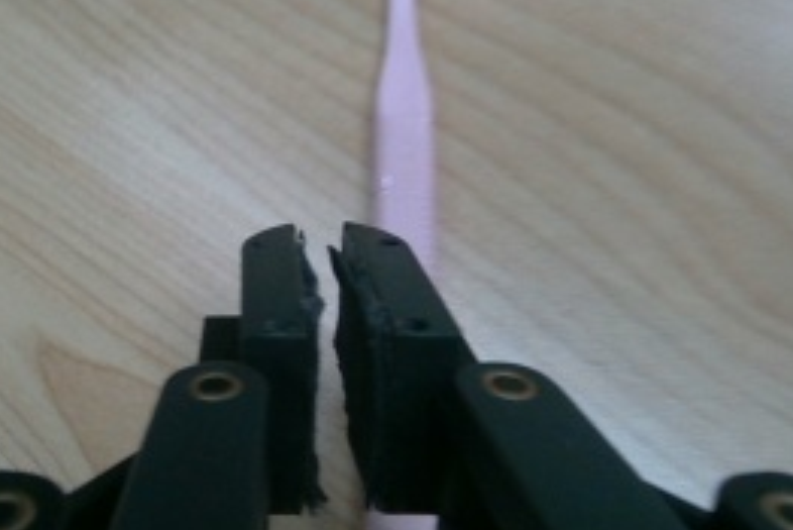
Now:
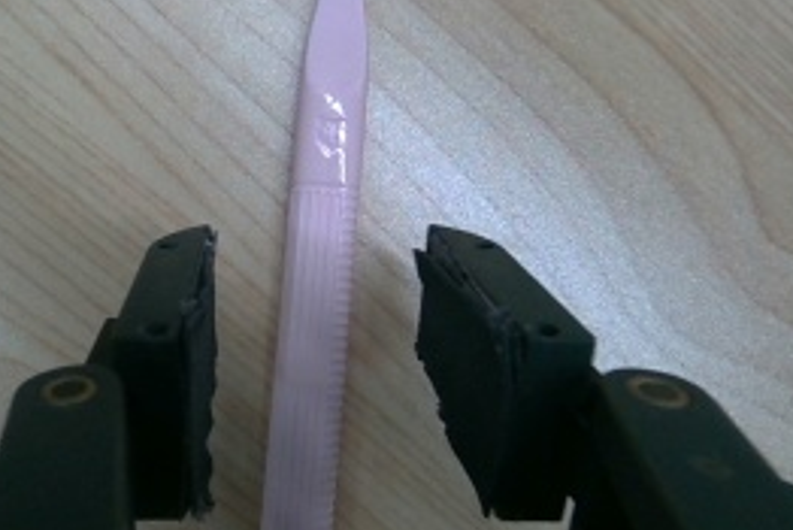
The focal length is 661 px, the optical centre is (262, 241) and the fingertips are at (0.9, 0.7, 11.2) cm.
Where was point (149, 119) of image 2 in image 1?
[245, 164]
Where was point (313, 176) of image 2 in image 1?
[391, 194]
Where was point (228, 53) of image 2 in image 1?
[310, 112]
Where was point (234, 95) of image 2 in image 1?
[317, 142]
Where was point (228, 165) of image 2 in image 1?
[314, 193]
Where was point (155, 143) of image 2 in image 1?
[251, 181]
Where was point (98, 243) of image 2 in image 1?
[197, 262]
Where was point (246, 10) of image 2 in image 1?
[324, 82]
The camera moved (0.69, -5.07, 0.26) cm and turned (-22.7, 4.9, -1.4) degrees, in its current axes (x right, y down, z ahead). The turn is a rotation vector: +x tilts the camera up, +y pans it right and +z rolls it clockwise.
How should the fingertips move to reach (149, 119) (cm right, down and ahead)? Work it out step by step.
Match in image 1: (245, 164)
Lens distortion: small
Corrected for the turn = (245, 164) rotated by (22.7, -4.9, 1.4) degrees = (187, -134)
Parallax in y = -134 − 119 = -253 px
Pixels from centre = -134 − 241 = -375 px
Depth = (focal length × move down − pixels from centre × move ahead) ÷ parallax = (661 × (-5.07) − (-375) × 0.26) ÷ (-253) = (-3351.27 − (-97.5)) ÷ (-253) = -3253.77 ÷ (-253) = 12.9 cm
Right of the camera = (x − centre x) × depth ÷ focal length = (149 − 262) × 12.9 ÷ 661 = -2.2 cm
Down from the camera = (y − centre y) × depth ÷ focal length = (119 − 241) × 12.9 ÷ 661 = -2.4 cm
Offset = (right, down, depth) − fingertips = (-2.2, -2.4, 12.9) − (0.9, 0.7, 11.2) = (-3.1, -3.1, 1.7) cm
Would closing now pinch that exact spot? no
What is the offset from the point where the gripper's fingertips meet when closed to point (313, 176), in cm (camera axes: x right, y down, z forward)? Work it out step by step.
Match in image 1: (391, 194)
Lens distortion: small
Corrected for the turn = (391, 194) rotated by (22.7, -4.9, 1.4) degrees = (348, -87)
Parallax in y = -87 − 176 = -263 px
Pixels from centre = -87 − 241 = -328 px
Depth = (focal length × move down − pixels from centre × move ahead) ÷ parallax = (661 × (-5.07) − (-328) × 0.26) ÷ (-263) = (-3351.27 − (-85.28)) ÷ (-263) = -3265.99 ÷ (-263) = 12.4 cm
Right of the camera = (x − centre x) × depth ÷ focal length = (313 − 262) × 12.4 ÷ 661 = 1.0 cm
Down from the camera = (y − centre y) × depth ÷ focal length = (176 − 241) × 12.4 ÷ 661 = -1.2 cm
Offset = (right, down, depth) − fingertips = (1.0, -1.2, 12.4) − (0.9, 0.7, 11.2) = (0.1, -1.9, 1.2) cm
Would closing now pinch that exact spot? no
